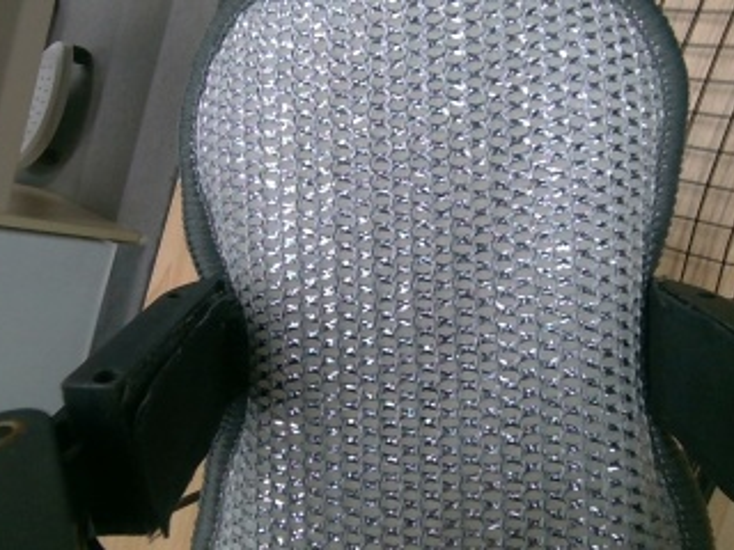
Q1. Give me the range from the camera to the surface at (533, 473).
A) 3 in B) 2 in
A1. A)

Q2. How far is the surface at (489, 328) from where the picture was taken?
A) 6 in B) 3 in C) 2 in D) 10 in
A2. B)

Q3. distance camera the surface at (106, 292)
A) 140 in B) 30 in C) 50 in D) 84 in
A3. C)

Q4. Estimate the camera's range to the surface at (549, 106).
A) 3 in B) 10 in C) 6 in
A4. A)

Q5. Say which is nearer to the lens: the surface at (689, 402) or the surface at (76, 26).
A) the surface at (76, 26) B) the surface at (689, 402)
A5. B)

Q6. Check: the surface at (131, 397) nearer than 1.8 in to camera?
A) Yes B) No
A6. B)

